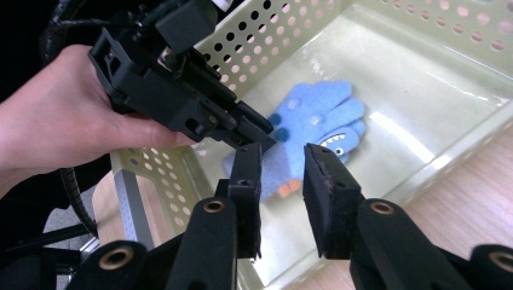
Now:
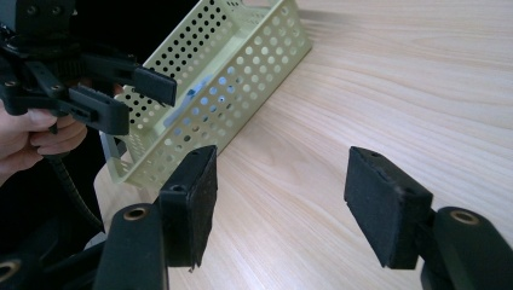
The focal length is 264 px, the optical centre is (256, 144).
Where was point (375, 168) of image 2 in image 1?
on the gripper
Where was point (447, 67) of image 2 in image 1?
out of view
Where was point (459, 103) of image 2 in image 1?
out of view
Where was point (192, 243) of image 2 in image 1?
on the gripper
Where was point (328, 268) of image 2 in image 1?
out of view
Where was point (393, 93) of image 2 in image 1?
out of view
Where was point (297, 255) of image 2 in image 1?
out of view
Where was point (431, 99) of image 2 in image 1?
out of view
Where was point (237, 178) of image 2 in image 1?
out of view
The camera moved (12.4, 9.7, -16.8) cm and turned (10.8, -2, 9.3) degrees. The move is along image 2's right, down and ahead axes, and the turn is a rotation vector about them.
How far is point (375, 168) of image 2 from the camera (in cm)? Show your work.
In image 1: it moves with the camera, so can't triangulate
Depth ≈ 8.2 cm
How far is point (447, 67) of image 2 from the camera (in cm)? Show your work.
In image 1: out of view, so can't triangulate
Depth ≈ 23.0 cm
